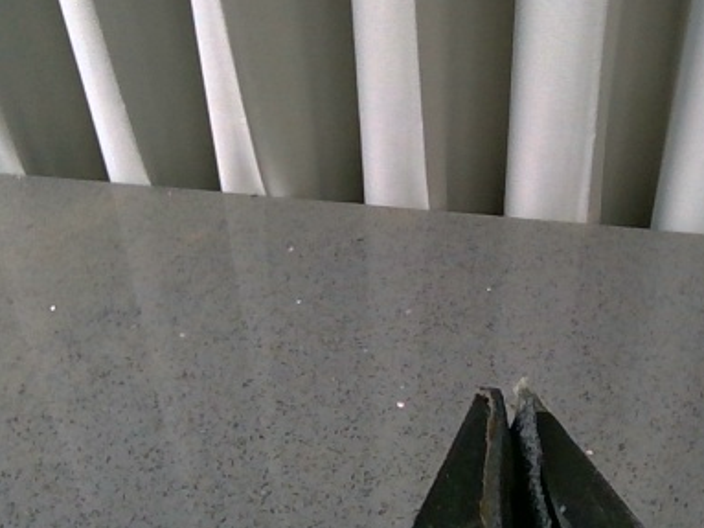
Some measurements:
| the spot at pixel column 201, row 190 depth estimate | 713 millimetres |
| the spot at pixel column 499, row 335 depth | 501 millimetres |
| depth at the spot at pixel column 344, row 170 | 702 millimetres |
